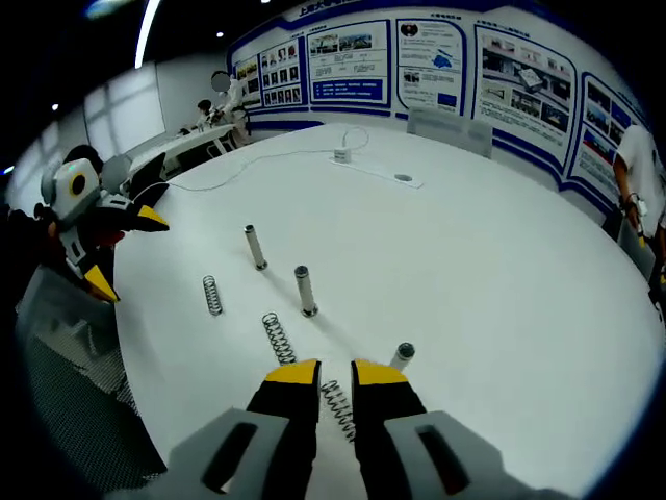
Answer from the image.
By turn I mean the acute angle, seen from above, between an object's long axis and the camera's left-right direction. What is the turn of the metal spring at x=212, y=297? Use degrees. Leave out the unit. 57
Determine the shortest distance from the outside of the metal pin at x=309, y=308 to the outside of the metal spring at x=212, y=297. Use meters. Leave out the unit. 0.092
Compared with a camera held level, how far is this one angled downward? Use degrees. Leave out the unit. 41
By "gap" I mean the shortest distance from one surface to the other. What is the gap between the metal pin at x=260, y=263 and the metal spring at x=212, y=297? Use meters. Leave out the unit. 0.055
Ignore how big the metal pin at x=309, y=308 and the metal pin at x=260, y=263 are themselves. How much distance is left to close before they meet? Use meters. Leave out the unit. 0.079
